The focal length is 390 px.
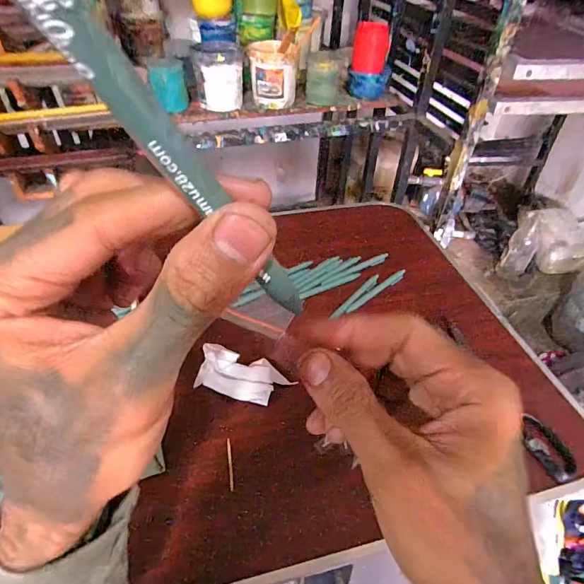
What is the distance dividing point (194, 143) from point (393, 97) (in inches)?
20.59

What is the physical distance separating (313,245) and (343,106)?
1.532ft

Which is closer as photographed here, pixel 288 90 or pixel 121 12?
pixel 288 90

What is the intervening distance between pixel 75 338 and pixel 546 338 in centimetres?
154.2

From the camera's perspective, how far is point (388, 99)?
103.0 cm

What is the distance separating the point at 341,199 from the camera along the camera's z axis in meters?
1.596

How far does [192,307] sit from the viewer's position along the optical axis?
0.112 meters

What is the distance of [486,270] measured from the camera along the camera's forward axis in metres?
1.457

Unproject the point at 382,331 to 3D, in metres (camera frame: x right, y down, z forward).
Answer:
(0.042, 0.018, 0.183)

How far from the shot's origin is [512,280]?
4.534ft

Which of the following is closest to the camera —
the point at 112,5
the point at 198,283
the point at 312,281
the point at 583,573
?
the point at 198,283

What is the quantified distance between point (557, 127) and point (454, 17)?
834 millimetres

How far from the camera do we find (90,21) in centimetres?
83.1

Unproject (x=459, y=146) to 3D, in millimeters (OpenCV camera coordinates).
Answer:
(352, -306, 832)

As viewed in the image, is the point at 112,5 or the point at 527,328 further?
the point at 527,328

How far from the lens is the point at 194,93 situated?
3.131ft

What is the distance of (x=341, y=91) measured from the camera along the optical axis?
0.954 meters

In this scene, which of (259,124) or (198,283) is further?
(259,124)

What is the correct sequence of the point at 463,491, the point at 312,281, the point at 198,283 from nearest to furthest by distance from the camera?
the point at 198,283
the point at 463,491
the point at 312,281

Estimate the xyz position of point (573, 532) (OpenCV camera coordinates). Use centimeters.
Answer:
(60.4, 51.6, 84.7)

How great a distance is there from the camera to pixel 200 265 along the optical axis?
11.1cm

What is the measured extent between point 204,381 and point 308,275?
24.8 cm

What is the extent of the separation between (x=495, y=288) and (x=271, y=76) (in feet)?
3.485
